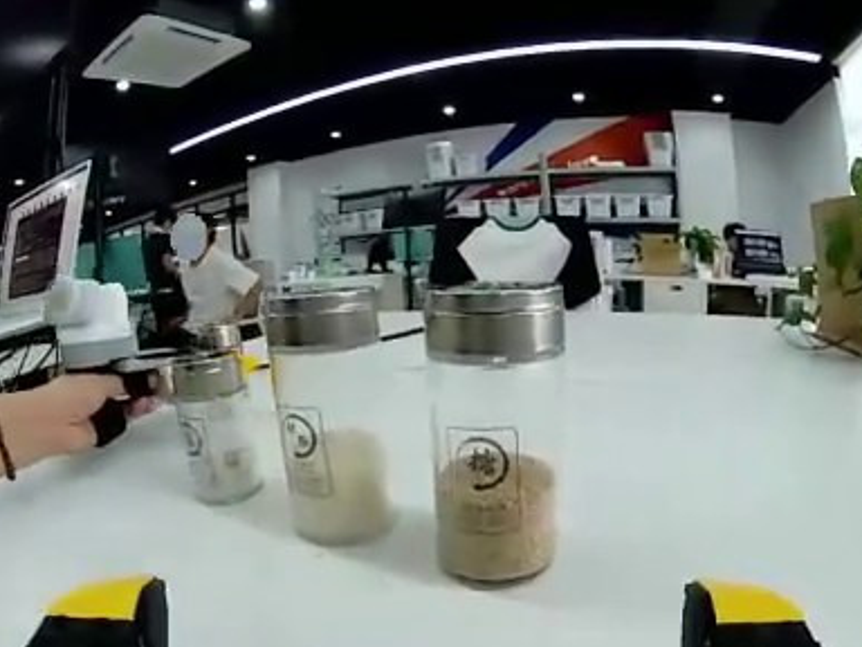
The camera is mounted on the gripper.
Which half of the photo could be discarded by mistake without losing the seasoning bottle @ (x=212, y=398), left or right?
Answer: Right.
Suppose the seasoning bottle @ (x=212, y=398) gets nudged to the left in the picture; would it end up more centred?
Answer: No.
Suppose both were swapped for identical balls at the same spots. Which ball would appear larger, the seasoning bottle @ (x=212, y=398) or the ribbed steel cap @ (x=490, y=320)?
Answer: The ribbed steel cap.
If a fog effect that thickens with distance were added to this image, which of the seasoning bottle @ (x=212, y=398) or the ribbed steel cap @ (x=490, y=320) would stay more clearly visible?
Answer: The ribbed steel cap.
